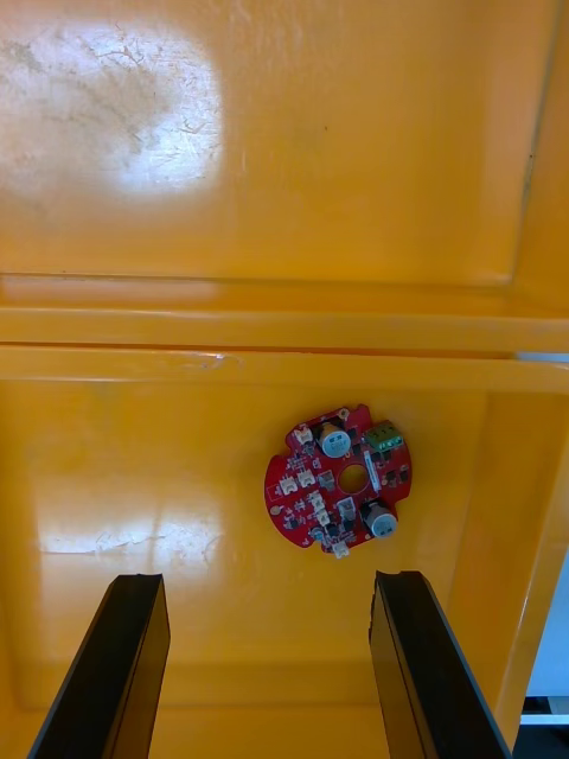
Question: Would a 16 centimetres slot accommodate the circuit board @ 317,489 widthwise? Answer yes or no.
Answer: yes

